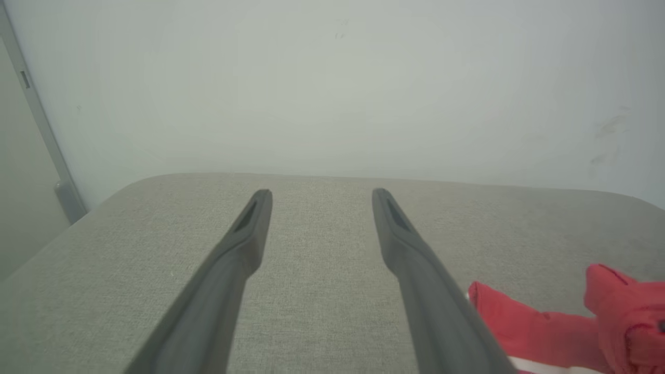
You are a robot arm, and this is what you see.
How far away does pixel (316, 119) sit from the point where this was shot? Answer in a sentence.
Pixel (316, 119) lies at roughly 24 inches from the camera.
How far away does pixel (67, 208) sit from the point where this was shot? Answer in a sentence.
Pixel (67, 208) lies at roughly 27 inches from the camera.
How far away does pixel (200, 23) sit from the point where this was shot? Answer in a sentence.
Pixel (200, 23) lies at roughly 21 inches from the camera.
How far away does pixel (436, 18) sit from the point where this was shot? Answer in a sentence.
Pixel (436, 18) lies at roughly 21 inches from the camera.
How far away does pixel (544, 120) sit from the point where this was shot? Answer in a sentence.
Pixel (544, 120) lies at roughly 25 inches from the camera.
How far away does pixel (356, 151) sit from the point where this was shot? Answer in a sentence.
Pixel (356, 151) lies at roughly 26 inches from the camera.
